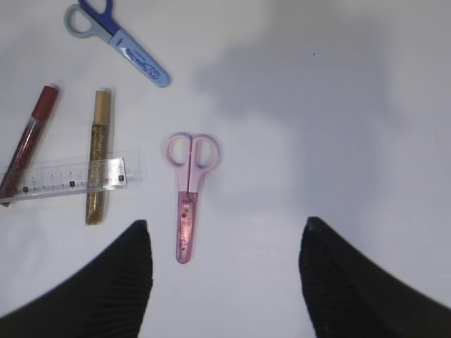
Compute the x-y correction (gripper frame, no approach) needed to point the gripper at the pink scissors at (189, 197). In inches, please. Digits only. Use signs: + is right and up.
[-1.2, -3.9]
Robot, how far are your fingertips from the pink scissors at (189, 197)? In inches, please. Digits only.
8.2
